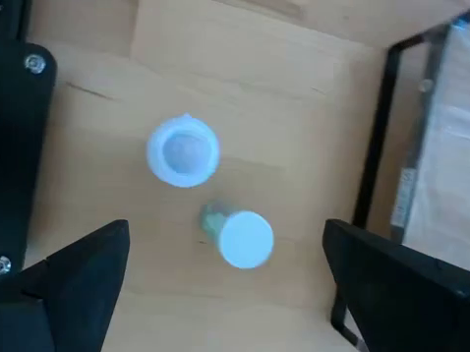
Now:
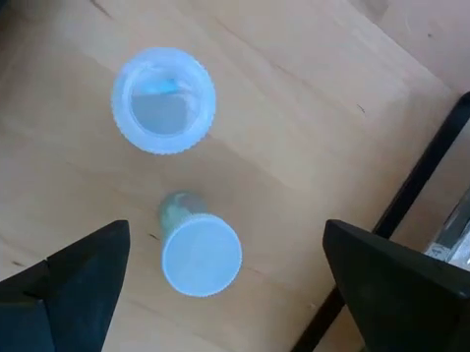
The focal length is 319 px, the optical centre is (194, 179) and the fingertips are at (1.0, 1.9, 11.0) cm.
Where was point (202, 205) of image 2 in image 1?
[231, 205]
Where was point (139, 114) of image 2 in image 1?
[172, 165]
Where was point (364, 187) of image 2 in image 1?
[341, 148]
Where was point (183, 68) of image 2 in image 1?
[191, 128]
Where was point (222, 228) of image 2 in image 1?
[253, 217]
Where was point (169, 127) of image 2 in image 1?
[195, 165]
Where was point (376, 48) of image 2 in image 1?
[309, 42]
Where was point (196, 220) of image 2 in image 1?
[234, 218]
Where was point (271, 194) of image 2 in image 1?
[276, 179]
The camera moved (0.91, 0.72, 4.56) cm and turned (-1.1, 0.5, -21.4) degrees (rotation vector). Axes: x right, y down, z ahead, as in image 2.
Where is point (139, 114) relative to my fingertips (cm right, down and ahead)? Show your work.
Same point in image 1: (172, 165)
Lens distortion: small
With the camera's turn undone = (172, 165) rotated by (1.1, -0.5, 21.4) degrees = (177, 151)
Disparity in x = 177 - 139 = 38 px
Pixels from centre = 177 - 194 = -17 px
Depth = (focal length * move right - pixels from centre * move ahead) / disparity = (319 * 0.91 - (-17) * 4.56) / 38 = (290.29 - (-77.52)) / 38 = 367.81 / 38 = 9.7 cm
Right of the camera = (x - centre x) * depth / focal length = (139 - 194) * 9.7 / 319 = -1.7 cm
Down from the camera = (y - centre y) * depth / focal length = (114 - 179) * 9.7 / 319 = -2.0 cm
From the fingertips = (right, down, depth) - fingertips = (-1.7, -2.0, 9.7) - (1.0, 1.9, 11.0) = (-2.7, -3.9, -1.3) cm
Between the fingers? no
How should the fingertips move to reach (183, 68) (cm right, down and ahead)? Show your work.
Same point in image 1: (191, 128)
Lens distortion: small
With the camera's turn undone = (191, 128) rotated by (1.1, -0.5, 21.4) degrees = (208, 124)
Disparity in y = 124 - 68 = 56 px
Pixels from centre = 124 - 179 = -55 px
Depth = (focal length * move down - pixels from centre * move ahead) / disparity = (319 * 0.72 - (-55) * 4.56) / 56 = (229.68 - (-250.8)) / 56 = 480.48 / 56 = 8.6 cm
Right of the camera = (x - centre x) * depth / focal length = (183 - 194) * 8.6 / 319 = -0.3 cm
Down from the camera = (y - centre y) * depth / focal length = (68 - 179) * 8.6 / 319 = -3.0 cm
From the fingertips = (right, down, depth) - fingertips = (-0.3, -3.0, 8.6) - (1.0, 1.9, 11.0) = (-1.3, -4.9, -2.4) cm
Between the fingers? no
